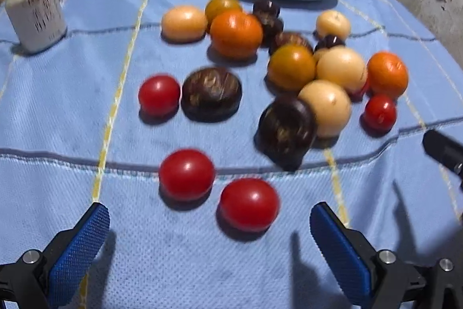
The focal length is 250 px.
the red cherry tomato at column 249, row 202 est. width - 0.031 m
the dark brown fruit at column 211, row 93 z-depth - 0.165 m
distance camera to the red cherry tomato at column 249, row 202 - 0.116 m
